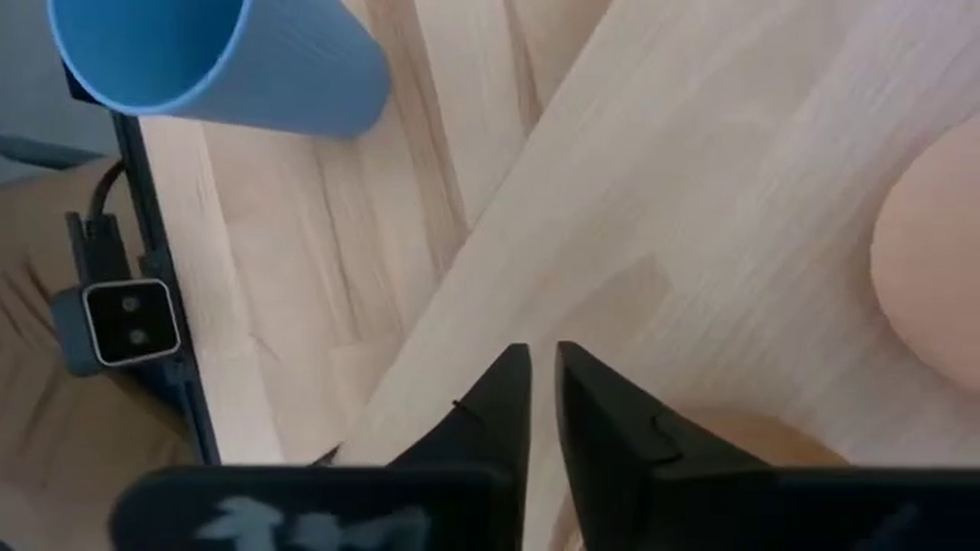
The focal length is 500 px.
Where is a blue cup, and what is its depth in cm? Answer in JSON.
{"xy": [270, 63], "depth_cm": 15.9}
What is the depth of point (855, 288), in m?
0.153
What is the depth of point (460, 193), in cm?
23.3
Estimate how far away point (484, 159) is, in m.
0.229
